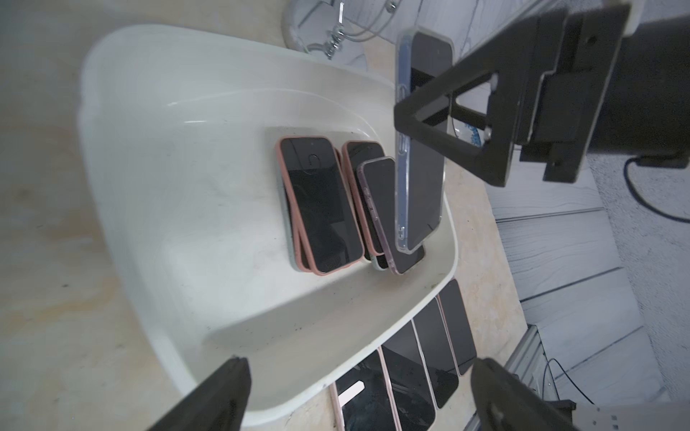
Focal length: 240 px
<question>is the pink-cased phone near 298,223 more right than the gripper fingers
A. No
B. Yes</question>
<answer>A</answer>
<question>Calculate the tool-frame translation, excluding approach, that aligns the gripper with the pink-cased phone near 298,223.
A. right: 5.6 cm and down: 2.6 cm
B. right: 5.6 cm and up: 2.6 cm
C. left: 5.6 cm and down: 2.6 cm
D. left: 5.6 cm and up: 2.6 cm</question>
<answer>C</answer>
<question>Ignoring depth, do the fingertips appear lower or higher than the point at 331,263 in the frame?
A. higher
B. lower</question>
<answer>B</answer>
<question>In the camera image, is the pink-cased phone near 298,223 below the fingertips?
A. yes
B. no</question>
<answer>B</answer>
